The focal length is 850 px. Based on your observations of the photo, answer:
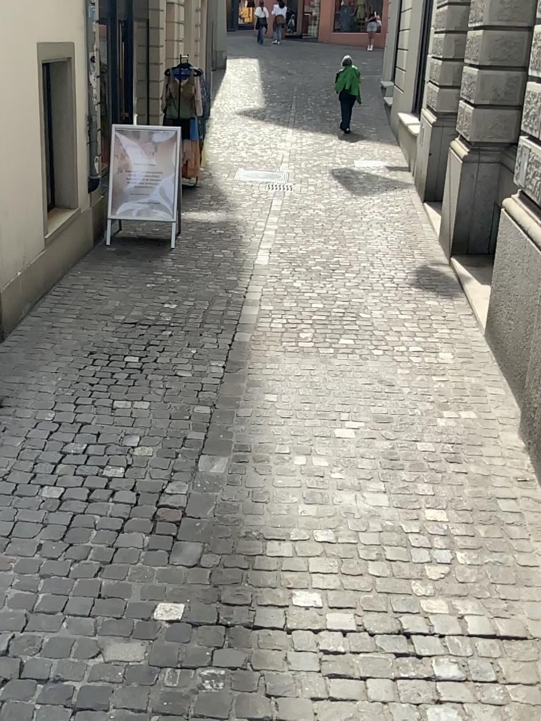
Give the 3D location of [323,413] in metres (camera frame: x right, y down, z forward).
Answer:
(0.26, 0.26, 4.32)

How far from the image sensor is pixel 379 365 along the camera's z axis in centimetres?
493

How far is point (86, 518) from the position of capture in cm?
327

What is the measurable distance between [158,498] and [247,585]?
0.69m

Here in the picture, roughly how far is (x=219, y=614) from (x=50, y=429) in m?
1.57

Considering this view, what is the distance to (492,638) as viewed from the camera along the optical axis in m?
2.71

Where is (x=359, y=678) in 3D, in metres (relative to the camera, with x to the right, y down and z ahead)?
(0.25, 0.90, 2.49)

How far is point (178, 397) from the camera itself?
446 centimetres

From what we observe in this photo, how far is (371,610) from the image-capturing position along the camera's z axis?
2811 mm

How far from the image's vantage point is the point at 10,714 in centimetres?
226

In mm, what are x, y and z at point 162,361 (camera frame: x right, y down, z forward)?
(-622, 6, 4914)

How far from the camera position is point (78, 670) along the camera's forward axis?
2.45 m

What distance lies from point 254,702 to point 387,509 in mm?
1221

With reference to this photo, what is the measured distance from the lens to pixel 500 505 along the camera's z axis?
138 inches

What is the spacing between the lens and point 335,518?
3362 mm
